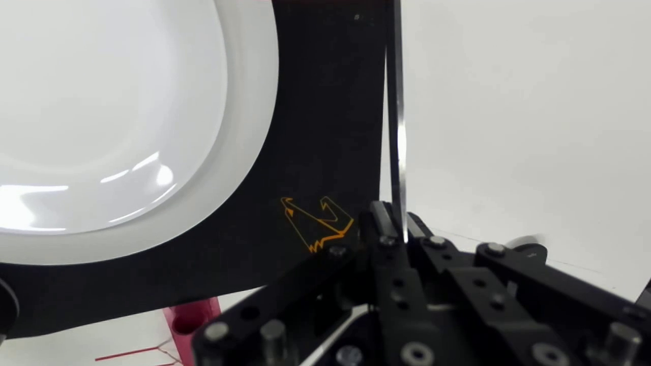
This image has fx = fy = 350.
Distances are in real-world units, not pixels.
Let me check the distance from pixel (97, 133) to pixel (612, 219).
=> 482 millimetres
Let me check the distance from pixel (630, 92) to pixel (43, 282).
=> 484 millimetres
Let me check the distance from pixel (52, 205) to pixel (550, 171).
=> 383 millimetres
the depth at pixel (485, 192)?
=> 312 millimetres
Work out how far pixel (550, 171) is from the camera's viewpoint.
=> 319 millimetres
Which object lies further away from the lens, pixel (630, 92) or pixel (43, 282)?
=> pixel (630, 92)
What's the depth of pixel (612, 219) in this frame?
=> 378 millimetres
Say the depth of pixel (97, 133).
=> 196 millimetres
